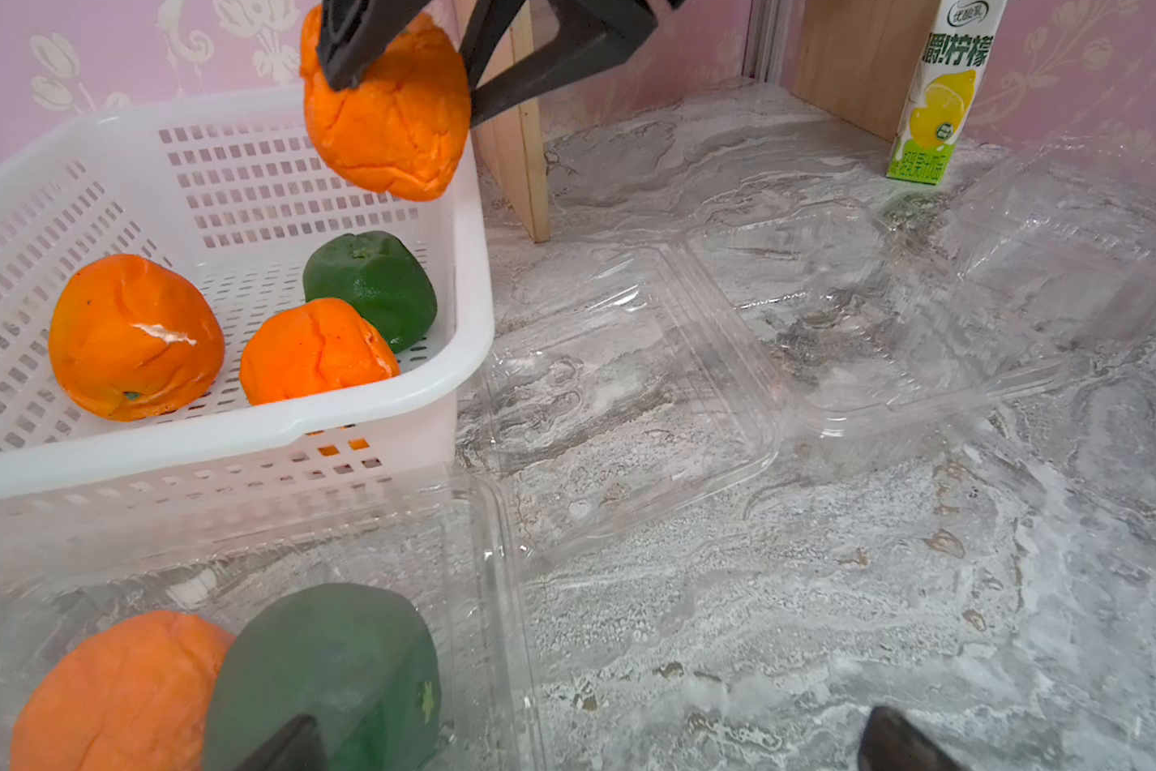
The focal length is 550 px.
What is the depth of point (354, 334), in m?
0.262
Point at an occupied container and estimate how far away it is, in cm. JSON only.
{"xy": [508, 665], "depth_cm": 21.8}
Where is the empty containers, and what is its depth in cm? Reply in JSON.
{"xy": [764, 447], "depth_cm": 28.9}
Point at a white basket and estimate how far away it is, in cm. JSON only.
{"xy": [73, 464], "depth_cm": 15.4}
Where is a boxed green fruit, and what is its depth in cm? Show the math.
Position in the image: (336, 674)
Opposite edges: (234, 643), (421, 769)
Span in the image = sqrt((421 - 234)**2 + (769 - 643)**2) = 225 px
True span ~ 6.7 cm
Depth = focal length * true span / span in the image = 550 * 6.7 / 225 = 16.4 cm
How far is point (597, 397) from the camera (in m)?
0.320
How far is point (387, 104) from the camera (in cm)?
18.5
